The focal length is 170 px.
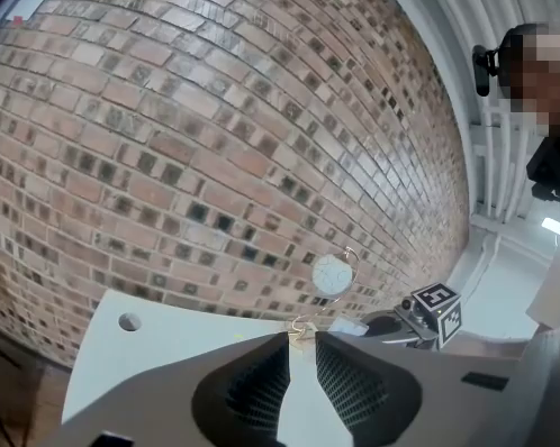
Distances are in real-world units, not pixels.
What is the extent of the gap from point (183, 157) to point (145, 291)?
0.414 m

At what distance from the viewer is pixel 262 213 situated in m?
0.512

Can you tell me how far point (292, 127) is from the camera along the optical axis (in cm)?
46.3

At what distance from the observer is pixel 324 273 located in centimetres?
51.3

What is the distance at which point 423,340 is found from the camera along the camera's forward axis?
155 millimetres

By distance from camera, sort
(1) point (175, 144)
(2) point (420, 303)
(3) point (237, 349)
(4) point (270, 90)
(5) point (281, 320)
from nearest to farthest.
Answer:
(3) point (237, 349) < (2) point (420, 303) < (1) point (175, 144) < (4) point (270, 90) < (5) point (281, 320)

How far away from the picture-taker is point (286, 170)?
496mm

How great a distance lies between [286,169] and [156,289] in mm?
541

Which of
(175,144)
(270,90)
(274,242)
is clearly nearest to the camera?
(175,144)

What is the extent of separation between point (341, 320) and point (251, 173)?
16.26 inches

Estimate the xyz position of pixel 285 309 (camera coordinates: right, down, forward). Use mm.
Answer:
(16, 371, 672)

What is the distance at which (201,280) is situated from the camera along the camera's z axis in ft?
1.649

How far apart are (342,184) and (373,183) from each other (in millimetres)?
176

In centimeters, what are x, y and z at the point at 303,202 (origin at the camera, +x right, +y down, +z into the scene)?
(7.4, -6.9, 54.9)

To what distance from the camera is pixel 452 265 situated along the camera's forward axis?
183.4cm

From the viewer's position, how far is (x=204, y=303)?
0.527 m

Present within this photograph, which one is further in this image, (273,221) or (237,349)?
(273,221)

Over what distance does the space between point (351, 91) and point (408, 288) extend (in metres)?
1.542

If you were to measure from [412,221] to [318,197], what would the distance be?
0.729 metres

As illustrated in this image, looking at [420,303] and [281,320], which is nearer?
[420,303]

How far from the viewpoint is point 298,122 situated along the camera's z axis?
0.464 metres

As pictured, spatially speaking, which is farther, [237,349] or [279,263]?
[279,263]

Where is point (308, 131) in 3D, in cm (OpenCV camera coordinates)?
(8.0, -27.8, 48.3)
